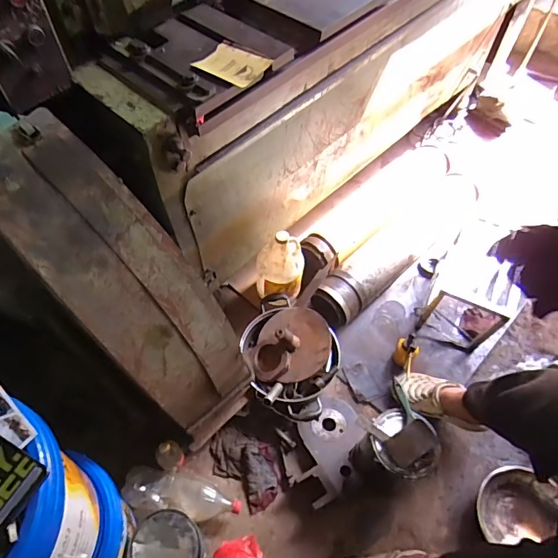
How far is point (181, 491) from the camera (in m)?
1.123
